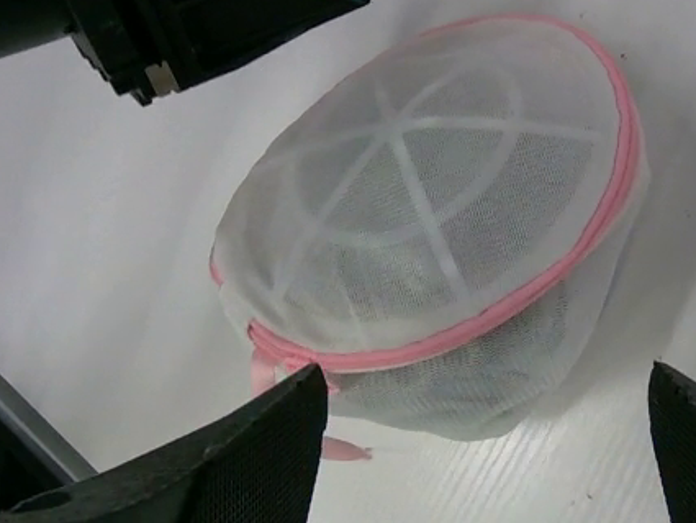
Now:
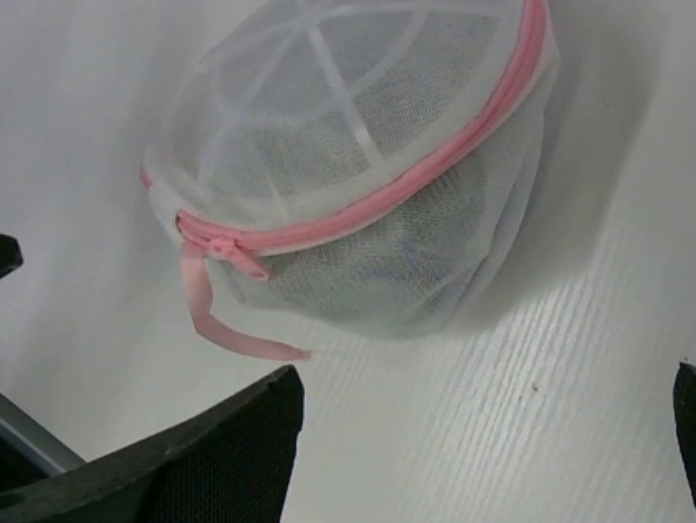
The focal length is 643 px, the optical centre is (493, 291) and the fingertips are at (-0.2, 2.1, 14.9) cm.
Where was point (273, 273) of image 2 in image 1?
[344, 387]
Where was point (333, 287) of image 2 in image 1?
[404, 404]
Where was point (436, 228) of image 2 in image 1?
[514, 354]
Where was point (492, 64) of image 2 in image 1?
[585, 197]
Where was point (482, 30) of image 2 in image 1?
[575, 157]
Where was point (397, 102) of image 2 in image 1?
[485, 232]
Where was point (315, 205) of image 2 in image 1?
[395, 333]
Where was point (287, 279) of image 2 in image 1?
[358, 393]
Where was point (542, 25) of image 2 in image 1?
[637, 150]
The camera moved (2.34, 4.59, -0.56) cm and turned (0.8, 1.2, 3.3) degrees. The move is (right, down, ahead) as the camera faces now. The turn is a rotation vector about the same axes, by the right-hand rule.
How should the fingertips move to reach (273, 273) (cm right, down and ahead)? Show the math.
Same point in image 1: (344, 387)
Lens distortion: small
Without the rotation = (344, 387) rotated by (-0.8, -1.2, -3.3) degrees = (335, 406)
Disparity in y = 406 - 273 = 133 px
Pixels from centre = 406 - 291 = 115 px
Depth = (focal length · move down - pixels from centre · move ahead) / disparity = (643 · 4.59 - 115 · (-0.56)) / 133 = (2951.37 - (-64.4)) / 133 = 3015.77 / 133 = 22.7 cm
Right of the camera = (x - centre x) · depth / focal length = (273 - 493) · 22.7 / 643 = -7.8 cm
Down from the camera = (y - centre y) · depth / focal length = (273 - 291) · 22.7 / 643 = -0.6 cm
From the fingertips = (right, down, depth) - fingertips = (-7.8, -0.6, 22.7) - (-0.2, 2.1, 14.9) = (-7.6, -2.7, 7.8) cm
Is that point where the fingertips would close? no
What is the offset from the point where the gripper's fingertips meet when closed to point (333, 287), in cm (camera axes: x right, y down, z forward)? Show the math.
Same point in image 1: (404, 404)
Lens distortion: small
Without the rotation = (404, 404) rotated by (-0.8, -1.2, -3.3) degrees = (397, 419)
Disparity in y = 419 - 287 = 132 px
Pixels from centre = 419 - 291 = 128 px
Depth = (focal length · move down - pixels from centre · move ahead) / disparity = (643 · 4.59 - 128 · (-0.56)) / 132 = (2951.37 - (-71.68)) / 132 = 3023.05 / 132 = 22.9 cm
Right of the camera = (x - centre x) · depth / focal length = (333 - 493) · 22.9 / 643 = -5.7 cm
Down from the camera = (y - centre y) · depth / focal length = (287 - 291) · 22.9 / 643 = -0.1 cm
From the fingertips = (right, down, depth) - fingertips = (-5.7, -0.1, 22.9) - (-0.2, 2.1, 14.9) = (-5.5, -2.2, 8.0) cm
Is that point where the fingertips would close? no
